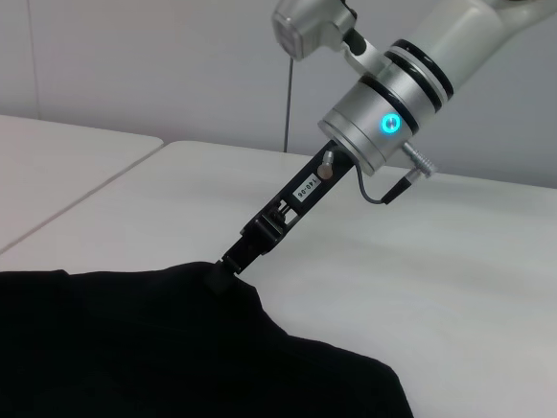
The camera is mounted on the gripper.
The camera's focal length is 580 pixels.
From the viewpoint of this photo, the surface at column 133, row 168 is 72cm away.
The 3D distance between the surface at column 263, row 188 and the surface at column 527, row 321 comes to 33cm.
Comparing the surface at column 521, row 305 and the surface at column 406, row 199, the more distant object is the surface at column 406, row 199.
